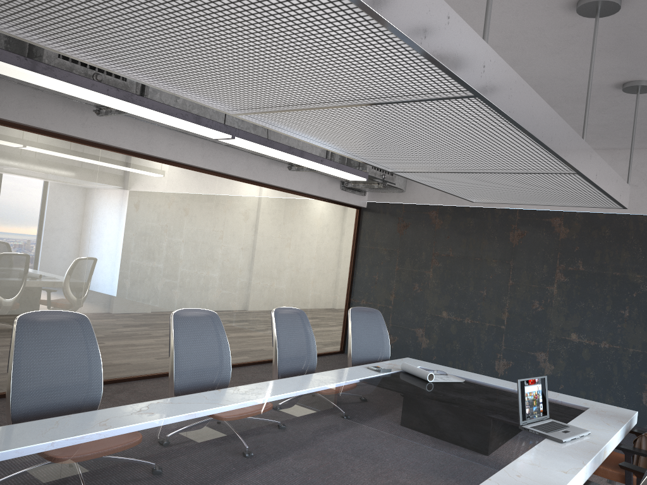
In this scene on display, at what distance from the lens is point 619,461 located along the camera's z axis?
3818 millimetres

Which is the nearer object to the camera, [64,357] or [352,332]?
[64,357]

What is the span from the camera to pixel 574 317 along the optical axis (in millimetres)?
7214

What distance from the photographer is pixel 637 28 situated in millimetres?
3704

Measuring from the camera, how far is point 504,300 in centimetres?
777

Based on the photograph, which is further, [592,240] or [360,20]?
[592,240]

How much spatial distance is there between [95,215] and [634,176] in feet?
20.6

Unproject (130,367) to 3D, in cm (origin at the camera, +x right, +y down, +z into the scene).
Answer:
(-209, 136, 607)

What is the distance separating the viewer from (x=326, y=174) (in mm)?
7577

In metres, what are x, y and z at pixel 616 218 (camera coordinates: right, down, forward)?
(3.67, -0.30, 7.01)

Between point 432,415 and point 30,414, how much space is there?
2170mm

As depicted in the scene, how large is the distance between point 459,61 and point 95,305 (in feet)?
15.9

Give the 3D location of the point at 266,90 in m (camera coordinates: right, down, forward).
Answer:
(-0.25, -0.67, 2.45)

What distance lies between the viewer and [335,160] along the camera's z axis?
22.6 ft

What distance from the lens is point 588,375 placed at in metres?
7.06

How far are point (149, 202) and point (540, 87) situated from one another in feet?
13.5

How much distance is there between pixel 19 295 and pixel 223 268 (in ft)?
8.11

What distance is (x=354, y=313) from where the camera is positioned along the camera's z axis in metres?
5.11

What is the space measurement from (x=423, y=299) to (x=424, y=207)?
140 centimetres

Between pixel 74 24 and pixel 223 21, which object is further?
pixel 74 24

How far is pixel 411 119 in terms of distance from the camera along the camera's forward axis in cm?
266

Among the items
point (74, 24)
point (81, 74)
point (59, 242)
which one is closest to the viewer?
point (74, 24)

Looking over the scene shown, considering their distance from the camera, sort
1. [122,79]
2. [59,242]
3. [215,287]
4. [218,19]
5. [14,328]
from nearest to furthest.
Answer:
1. [218,19]
2. [14,328]
3. [122,79]
4. [59,242]
5. [215,287]
